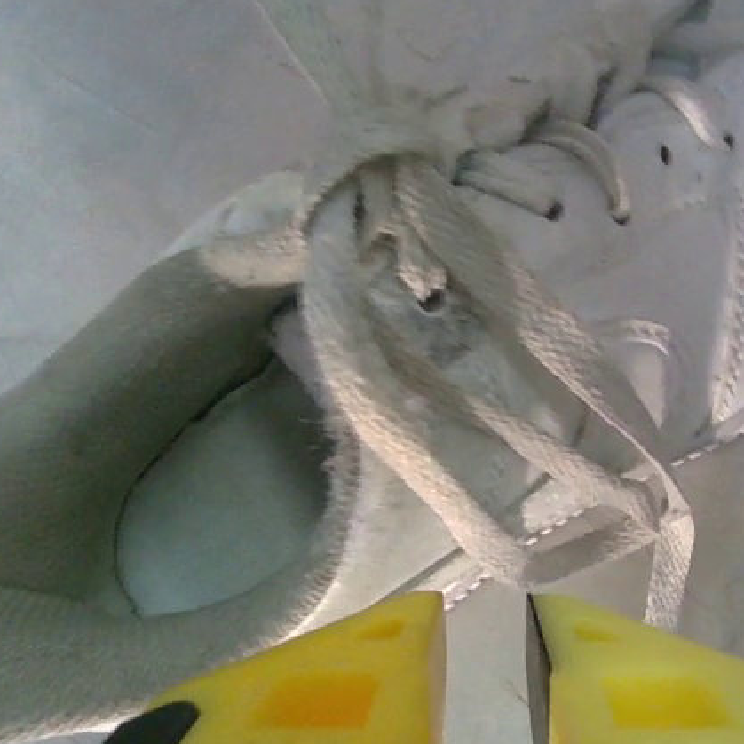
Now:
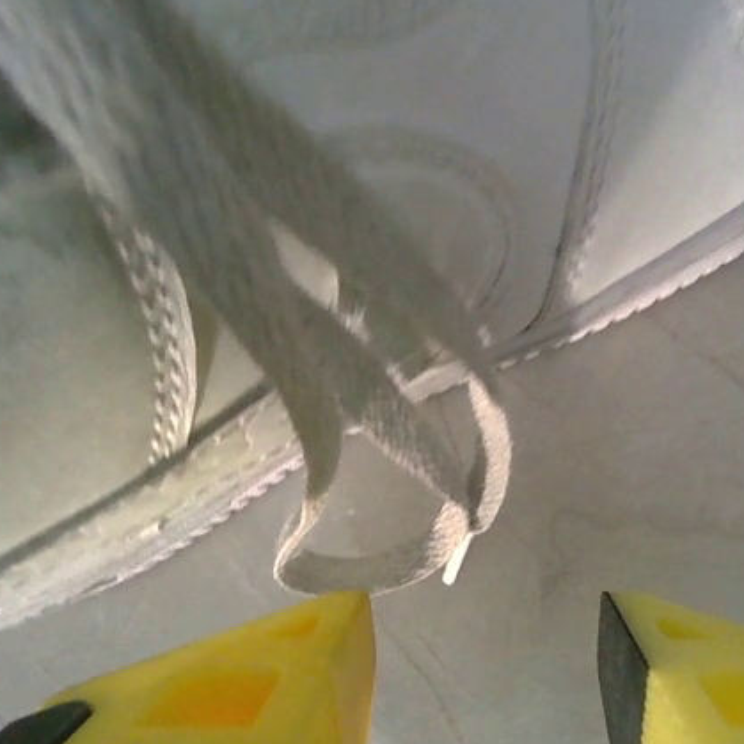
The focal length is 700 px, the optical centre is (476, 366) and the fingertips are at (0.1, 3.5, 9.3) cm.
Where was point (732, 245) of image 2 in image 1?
out of view
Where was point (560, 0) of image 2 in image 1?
[706, 227]
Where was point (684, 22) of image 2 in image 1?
out of view
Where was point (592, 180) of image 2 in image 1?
[736, 330]
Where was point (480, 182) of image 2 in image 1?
[666, 342]
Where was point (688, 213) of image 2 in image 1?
out of view
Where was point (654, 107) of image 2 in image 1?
out of view
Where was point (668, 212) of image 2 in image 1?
out of view
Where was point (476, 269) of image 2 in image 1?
[664, 396]
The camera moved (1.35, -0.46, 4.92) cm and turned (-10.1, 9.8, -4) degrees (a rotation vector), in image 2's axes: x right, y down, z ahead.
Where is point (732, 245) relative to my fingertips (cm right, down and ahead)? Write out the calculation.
Match in image 1: out of view, so can't triangulate
Depth ≈ 12.0 cm
Right of the camera = (x - centre x) × depth / focal length = (732 - 476) × 12.0 / 700 = 4.4 cm
Down from the camera = (y - centre y) × depth / focal length = (245 - 366) × 12.0 / 700 = -2.1 cm
Offset = (right, down, depth) - fingertips = (4.4, -2.1, 12.0) - (0.1, 3.5, 9.3) = (4.3, -5.6, 2.7) cm
Would the fingertips close on that exact spot? no
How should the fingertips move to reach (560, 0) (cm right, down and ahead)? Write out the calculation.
Match in image 1: (706, 227)
Lens distortion: small
Corrected for the turn = (706, 227) rotated by (10.1, -9.8, 4) degrees = (600, 114)
Disparity in y = 114 - 0 = 114 px
Pixels from centre = 114 - 366 = -252 px
Depth = (focal length × move down - pixels from centre × move ahead) / disparity = (700 × (-0.46) - (-252) × 4.92) / 114 = (-322 - (-1239.84)) / 114 = 917.84 / 114 = 8.1 cm
Right of the camera = (x - centre x) × depth / focal length = (560 - 476) × 8.1 / 700 = 1.0 cm
Down from the camera = (y - centre y) × depth / focal length = (0 - 366) × 8.1 / 700 = -4.2 cm
Offset = (right, down, depth) - fingertips = (1.0, -4.2, 8.1) - (0.1, 3.5, 9.3) = (0.9, -7.7, -1.2) cm
Would the fingertips close on that exact spot? no
